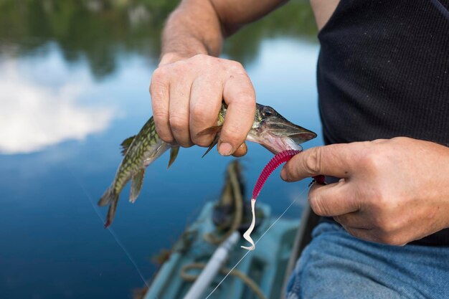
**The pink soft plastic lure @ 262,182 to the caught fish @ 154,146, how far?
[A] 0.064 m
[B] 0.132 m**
[B]

